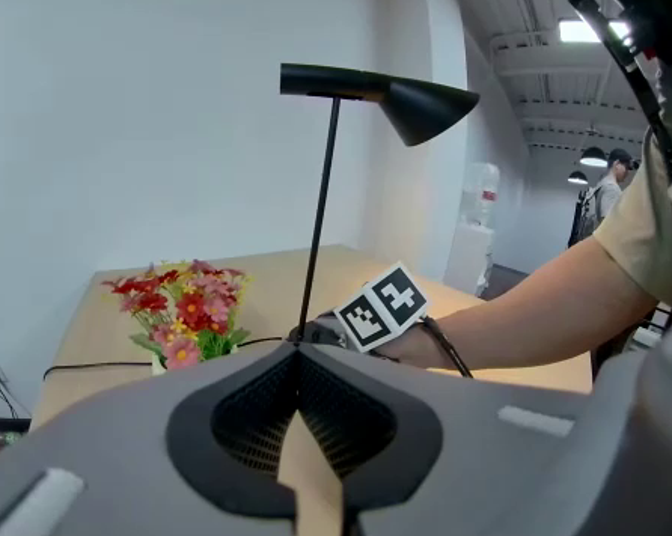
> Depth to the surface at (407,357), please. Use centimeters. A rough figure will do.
28 centimeters
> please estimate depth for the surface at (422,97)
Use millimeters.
262 millimeters
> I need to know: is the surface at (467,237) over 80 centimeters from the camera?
yes
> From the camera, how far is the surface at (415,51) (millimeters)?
852 millimeters
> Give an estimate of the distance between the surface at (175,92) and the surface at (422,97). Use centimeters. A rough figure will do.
68 centimeters
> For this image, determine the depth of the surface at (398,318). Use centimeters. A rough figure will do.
25 centimeters
